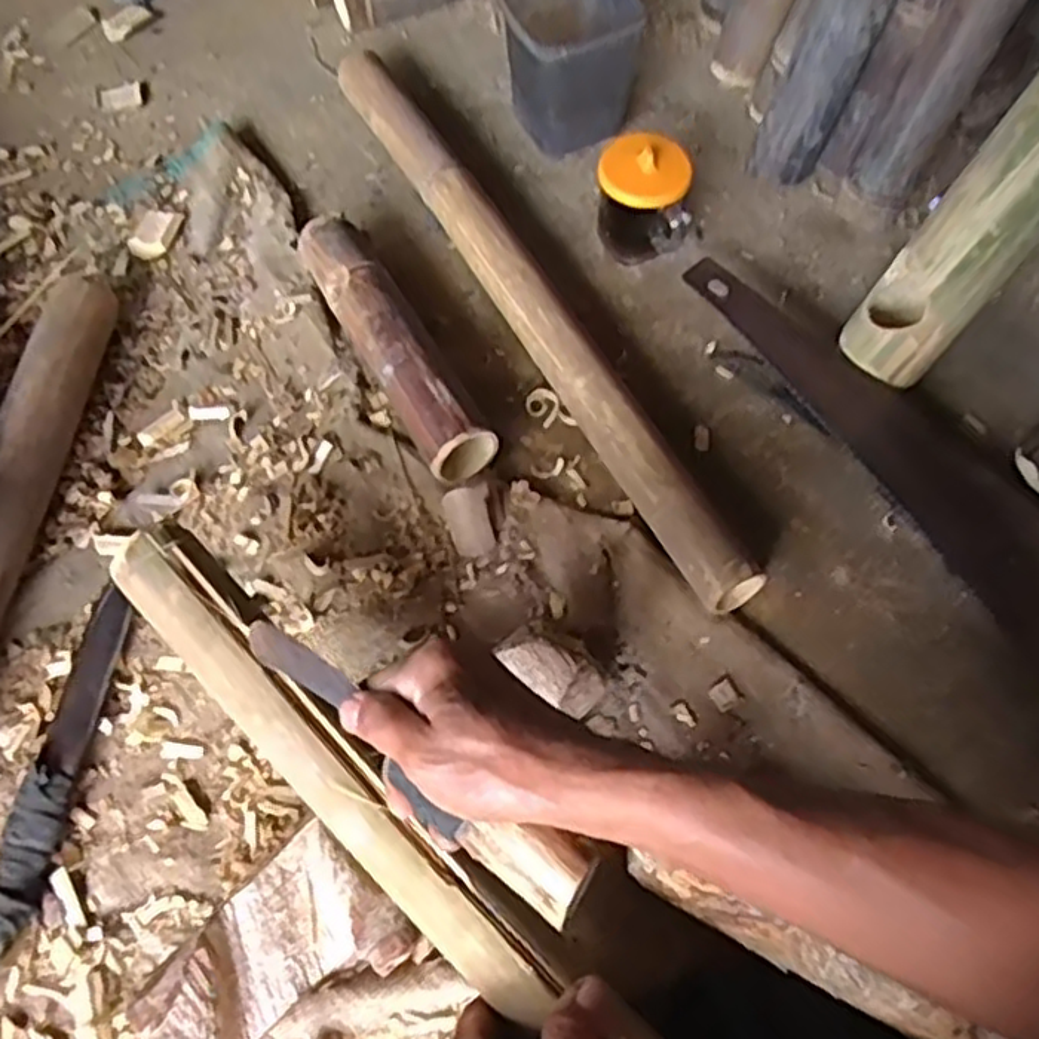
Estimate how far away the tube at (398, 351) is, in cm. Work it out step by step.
Opposite edges: (309, 220), (478, 475)
True size ≈ 25.3 cm
Size in pixels = √((478 − 309)² + (475 − 220)²) = 306 px
Focal length ≈ 880 px
Distance from the camera = focal length × true size / size in pixels = 880 × 25.3 / 306 = 72.8 cm
